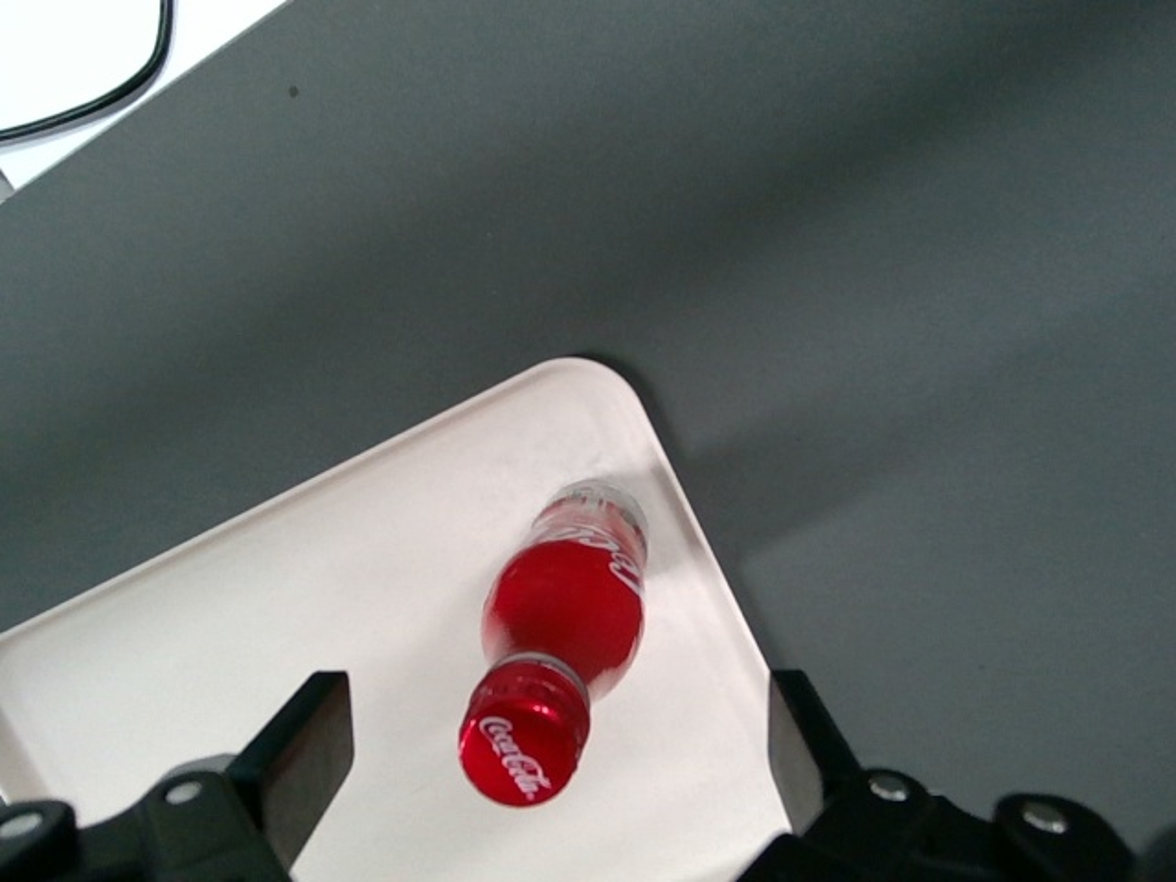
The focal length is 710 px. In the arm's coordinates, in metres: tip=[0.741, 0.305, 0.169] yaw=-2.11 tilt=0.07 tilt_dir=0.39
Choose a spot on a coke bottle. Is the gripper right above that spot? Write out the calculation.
Coke bottle: at (566, 634)
Going straight down, the gripper lands at: (555, 675)
Gap right in the picture ≈ 0.000 m
Gap up in the picture ≈ -0.004 m
Picture right, in the arm's axes = (cos(yaw), sin(yaw)) = (cos(-2.11), sin(-2.11)) = (-0.513, -0.858)
Picture up, in the arm's axes = (-sin(yaw), cos(yaw)) = (0.858, -0.513)
Move = gap right · picture right + gap up · picture up = 0.000 · (-0.513, -0.858) + (-0.004) · (0.858, -0.513) = (-0.003, 0.002) m
Goal = tip + move = (0.741, 0.305) + (-0.003, 0.002) = (0.738, 0.307) m
Length of the move = √((-0.003)² + 0.002²) = 0.004 m
Lined up (within 0.02 m)? 0.004 < 0.02, so yes
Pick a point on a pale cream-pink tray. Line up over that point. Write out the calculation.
Pale cream-pink tray: at (276, 625)
Going straight down, the gripper lands at: (555, 675)
Gap right in the picture ≈ -0.157 m
Gap up in the picture ≈ -0.050 m (measured parallel to the ground, though from here the point appears above the landing spot)
Picture right, in the arm's axes = (cos(yaw), sin(yaw)) = (cos(-2.11), sin(-2.11)) = (-0.513, -0.858)
Picture up, in the arm's axes = (-sin(yaw), cos(yaw)) = (0.858, -0.513)
Move = gap right · picture right + gap up · picture up = -0.157 · (-0.513, -0.858) + (-0.050) · (0.858, -0.513) = (0.038, 0.160) m
Goal = tip + move = (0.741, 0.305) + (0.038, 0.160) = (0.779, 0.465) m
Length of the move = √(0.038² + 0.160²) = 0.164 m
Lined up before the move (within 0.02 m)? 0.164 ≥ 0.02, so no
